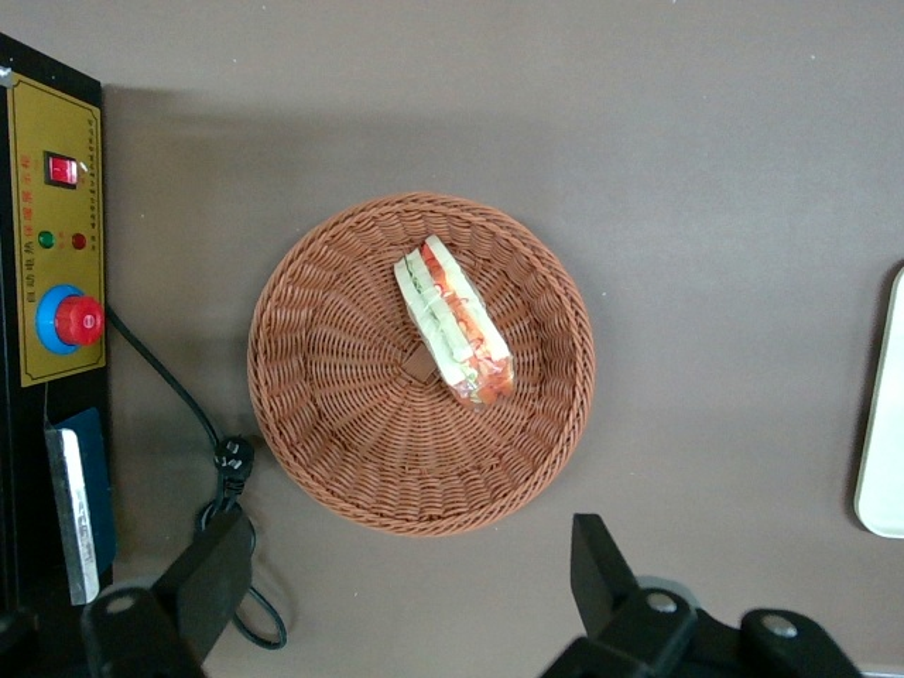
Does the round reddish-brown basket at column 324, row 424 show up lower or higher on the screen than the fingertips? Higher.
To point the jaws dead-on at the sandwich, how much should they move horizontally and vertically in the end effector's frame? Right 1.3 centimetres, up 2.9 centimetres.
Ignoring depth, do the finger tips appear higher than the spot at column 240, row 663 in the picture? Yes.
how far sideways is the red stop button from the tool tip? Left 29.4 centimetres.
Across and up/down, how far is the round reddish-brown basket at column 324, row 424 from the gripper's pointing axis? Left 11.0 centimetres, down 7.9 centimetres.
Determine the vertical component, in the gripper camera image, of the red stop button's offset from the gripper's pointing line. Up 2.5 centimetres.
